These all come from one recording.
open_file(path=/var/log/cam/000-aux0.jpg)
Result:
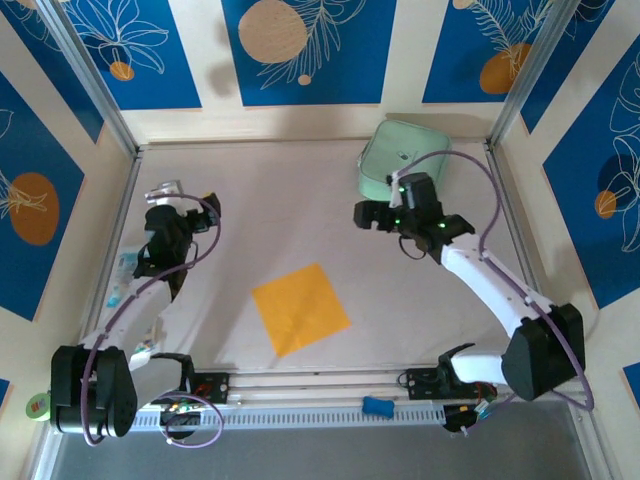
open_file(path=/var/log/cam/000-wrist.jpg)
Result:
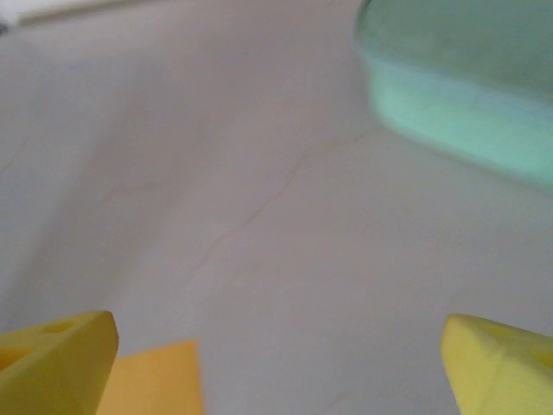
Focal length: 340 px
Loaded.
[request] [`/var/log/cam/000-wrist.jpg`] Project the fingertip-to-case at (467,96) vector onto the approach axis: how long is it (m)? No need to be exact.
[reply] 0.16 m.
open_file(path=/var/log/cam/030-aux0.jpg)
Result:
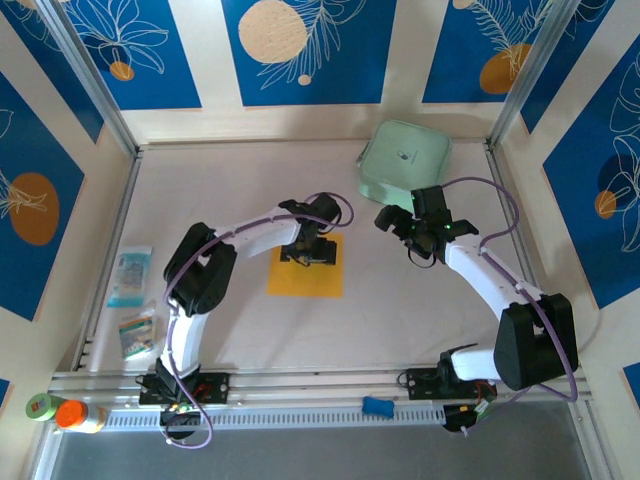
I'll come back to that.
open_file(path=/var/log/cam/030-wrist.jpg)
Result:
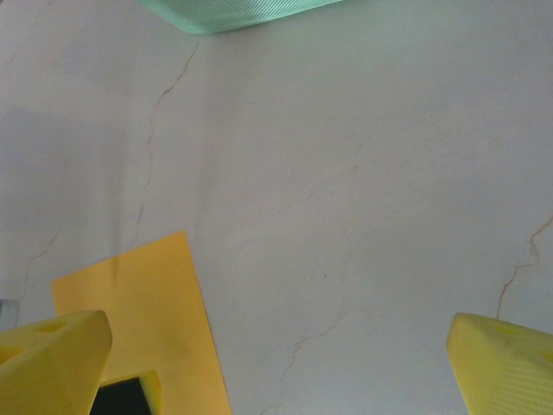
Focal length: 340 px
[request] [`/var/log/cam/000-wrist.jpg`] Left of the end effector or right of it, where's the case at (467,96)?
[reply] Right.
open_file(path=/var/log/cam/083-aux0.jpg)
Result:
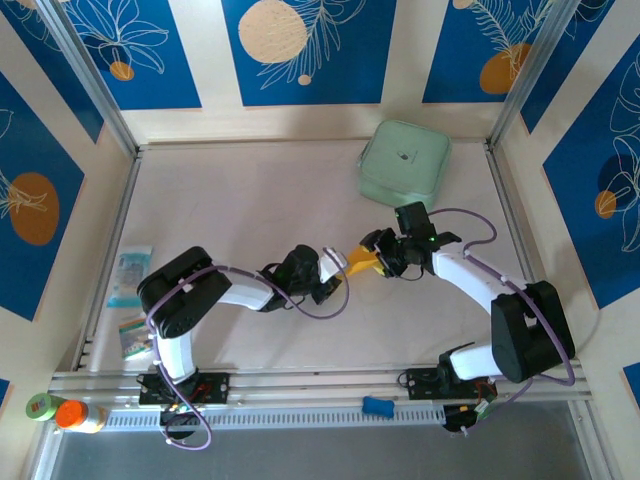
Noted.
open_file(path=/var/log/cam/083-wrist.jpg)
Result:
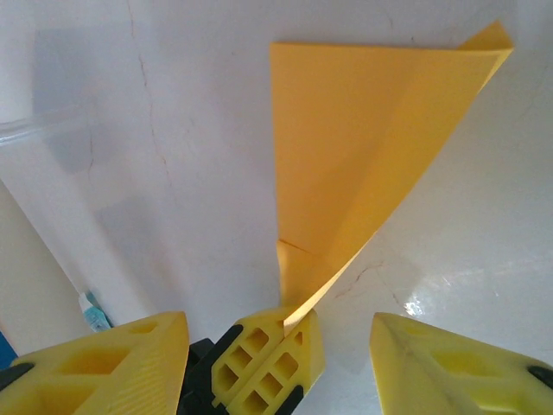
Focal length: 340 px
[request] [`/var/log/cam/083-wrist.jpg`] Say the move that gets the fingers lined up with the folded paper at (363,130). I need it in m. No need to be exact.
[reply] Right by 0.03 m, up by 0.04 m.
